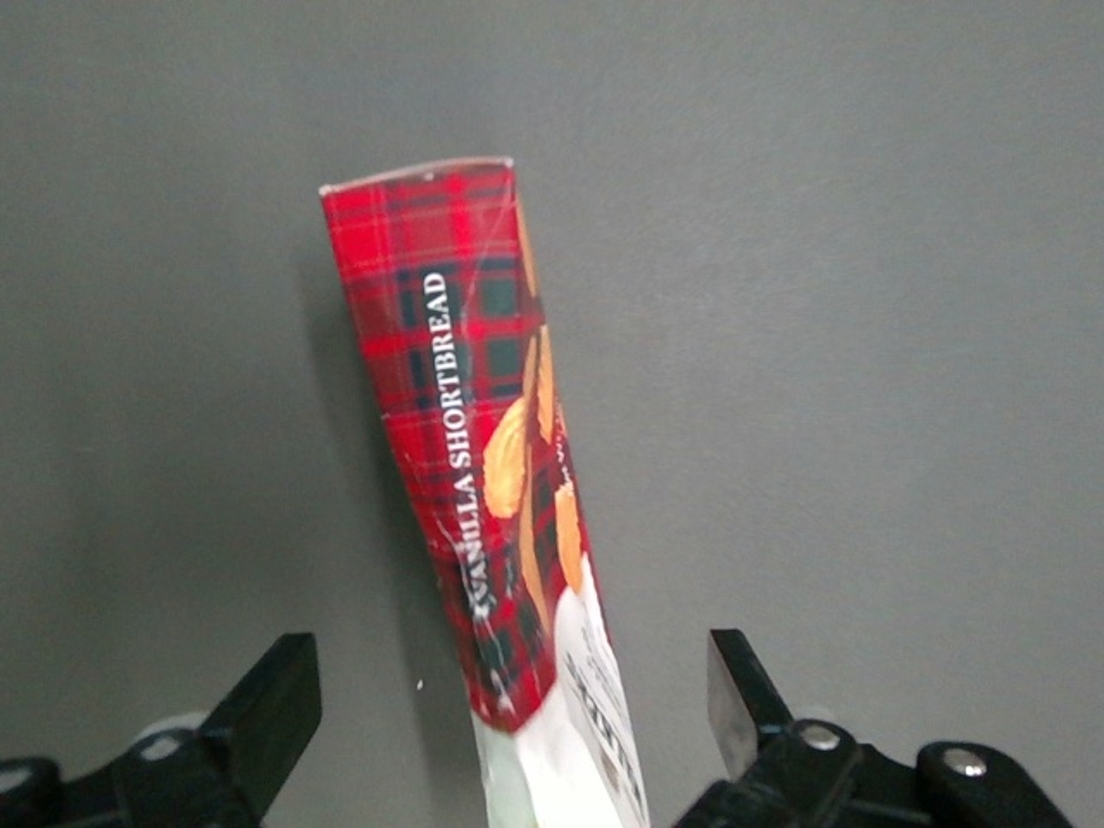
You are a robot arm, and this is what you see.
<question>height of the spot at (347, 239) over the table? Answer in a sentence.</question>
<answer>The spot at (347, 239) is 109 millimetres above the table.</answer>
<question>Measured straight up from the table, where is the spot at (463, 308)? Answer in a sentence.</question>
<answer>Relative to the table, the height of the spot at (463, 308) is 107 millimetres.</answer>
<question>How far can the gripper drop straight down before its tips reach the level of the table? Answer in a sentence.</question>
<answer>The tool tip's height over the table is 95 millimetres.</answer>
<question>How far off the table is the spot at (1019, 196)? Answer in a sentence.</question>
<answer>Relative to the table, the height of the spot at (1019, 196) is 0 millimetres.</answer>
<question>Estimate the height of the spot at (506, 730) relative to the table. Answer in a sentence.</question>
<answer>The spot at (506, 730) is 113 millimetres above the table.</answer>
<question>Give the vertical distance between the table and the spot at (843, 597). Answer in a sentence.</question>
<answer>Measured up from the table, the spot at (843, 597) is at 0 millimetres.</answer>
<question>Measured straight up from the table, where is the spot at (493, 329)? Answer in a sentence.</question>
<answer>Measured up from the table, the spot at (493, 329) is at 104 millimetres.</answer>
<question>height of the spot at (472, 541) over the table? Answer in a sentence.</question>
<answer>Measured up from the table, the spot at (472, 541) is at 114 millimetres.</answer>
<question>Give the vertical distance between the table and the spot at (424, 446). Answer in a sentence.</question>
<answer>Relative to the table, the height of the spot at (424, 446) is 111 millimetres.</answer>
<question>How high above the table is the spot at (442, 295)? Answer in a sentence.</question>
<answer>Relative to the table, the height of the spot at (442, 295) is 109 millimetres.</answer>
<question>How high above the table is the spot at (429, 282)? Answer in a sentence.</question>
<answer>Relative to the table, the height of the spot at (429, 282) is 110 millimetres.</answer>
